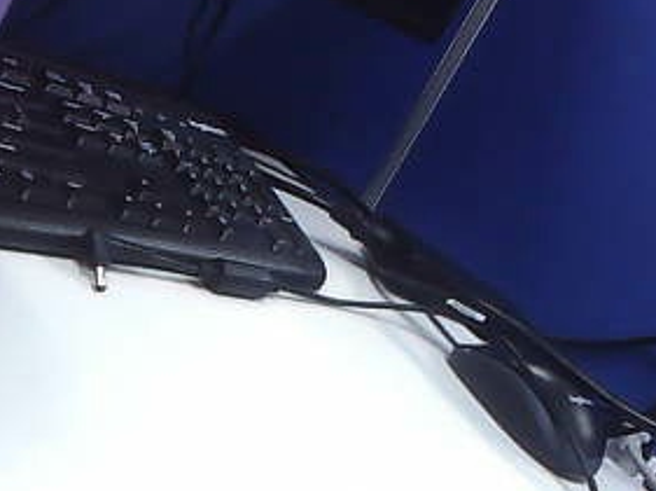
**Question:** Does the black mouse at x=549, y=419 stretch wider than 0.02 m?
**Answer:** Yep.

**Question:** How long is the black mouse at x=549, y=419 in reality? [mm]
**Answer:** It's about 102 mm long.

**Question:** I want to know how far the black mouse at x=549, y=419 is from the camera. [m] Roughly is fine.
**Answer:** That's 0.56 m.

